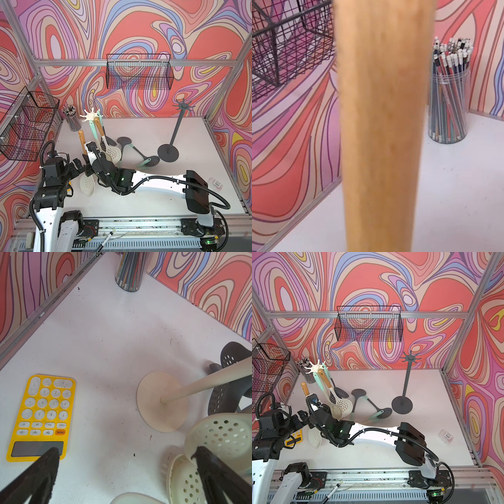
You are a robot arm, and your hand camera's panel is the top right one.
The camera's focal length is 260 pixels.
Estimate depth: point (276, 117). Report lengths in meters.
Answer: 0.448 meters
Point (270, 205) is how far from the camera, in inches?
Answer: 18.8 inches
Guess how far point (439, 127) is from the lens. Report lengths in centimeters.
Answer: 54.8 centimeters
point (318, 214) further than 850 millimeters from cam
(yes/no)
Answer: no
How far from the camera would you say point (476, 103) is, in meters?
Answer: 0.658 meters
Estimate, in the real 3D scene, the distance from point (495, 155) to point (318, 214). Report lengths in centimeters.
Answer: 35.9 centimeters
